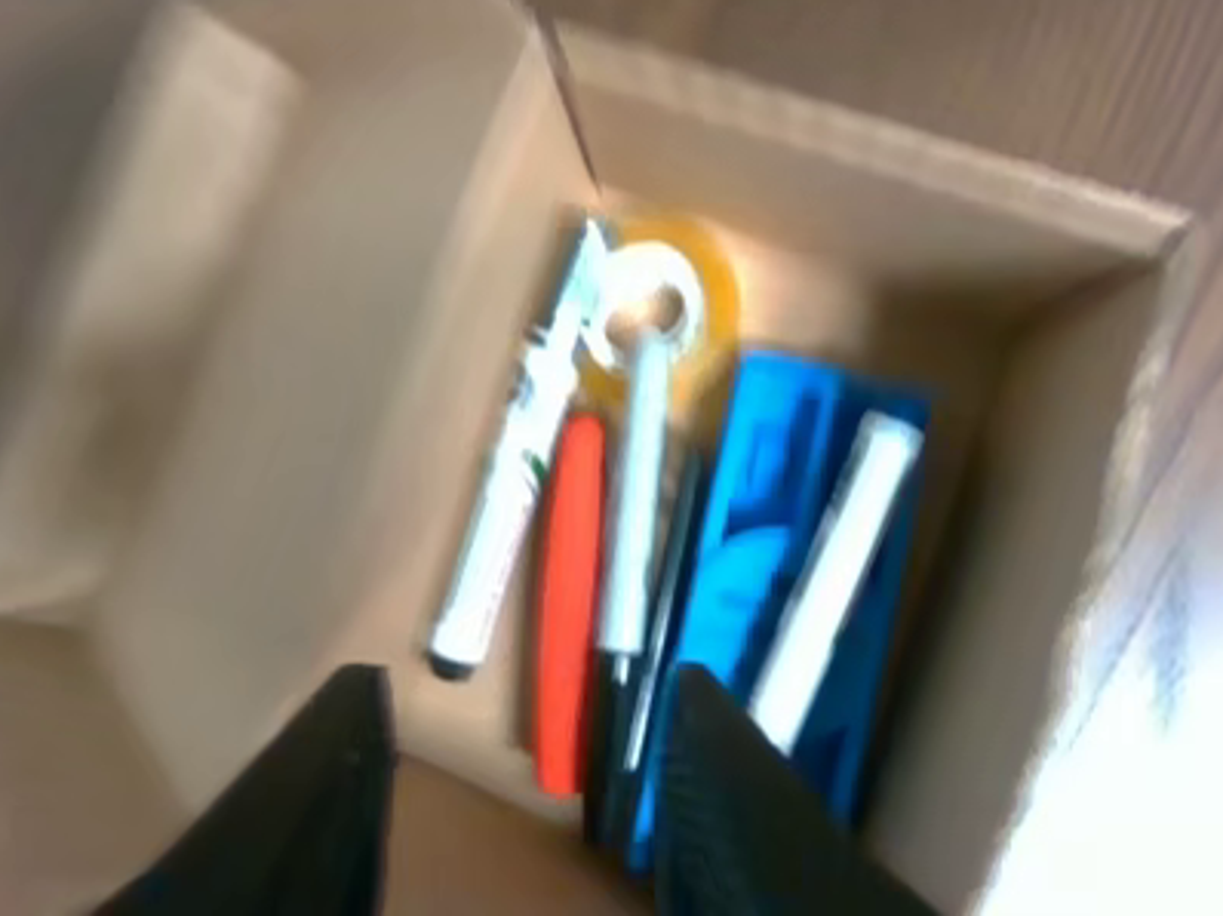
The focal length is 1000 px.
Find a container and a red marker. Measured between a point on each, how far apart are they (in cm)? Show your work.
Container: at (1061, 425), depth ≈ 22.0 cm
Red marker: at (570, 591), depth ≈ 27.2 cm
Gap across the image ≈ 11.7 cm
Depth gap = 27.2 - 22.0 = 5.2 cm
Distance = √(gap across the image² + depth gap²) = √(11.7² + 5.2²) = 12.8 cm
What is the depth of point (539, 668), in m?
0.273
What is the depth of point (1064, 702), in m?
0.179
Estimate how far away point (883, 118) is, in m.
0.300
